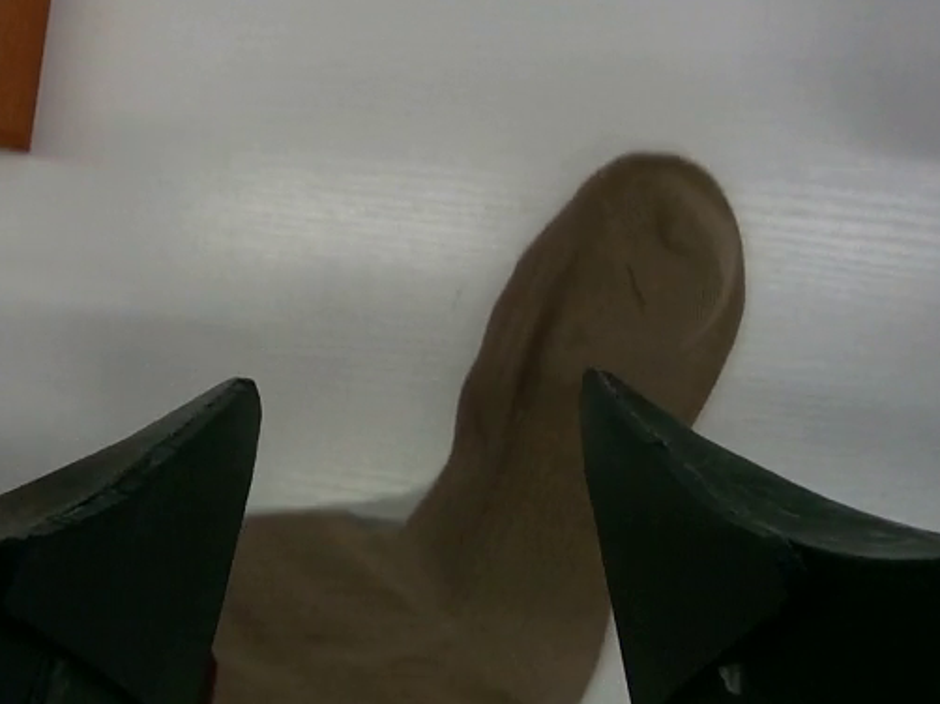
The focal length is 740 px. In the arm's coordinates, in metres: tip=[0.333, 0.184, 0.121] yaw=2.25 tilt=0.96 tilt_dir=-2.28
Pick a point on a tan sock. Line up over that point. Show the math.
Tan sock: pixel (454, 622)
Going straight down, the gripper lands at: (501, 371)
Error right in the picture ~ -0.016 m
Error up in the picture ~ -0.081 m
Picture right, in the arm's axes = (cos(yaw), sin(yaw)) = (cos(2.25), sin(2.25)) = (-0.628, 0.778)
Picture up, in the arm's axes = (-sin(yaw), cos(yaw)) = (-0.778, -0.628)
Move = error right * picture right + error up * picture up = -0.016 * (-0.628, 0.778) + (-0.081) * (-0.778, -0.628) = (0.073, 0.038) m
Goal = tip + move = (0.333, 0.184) + (0.073, 0.038) = (0.406, 0.222) m
Distance to move = sqrt(0.073**2 + 0.038**2) = 0.082 m
Lined up before moving (within 0.02 m)? 0.082 >= 0.02, so no
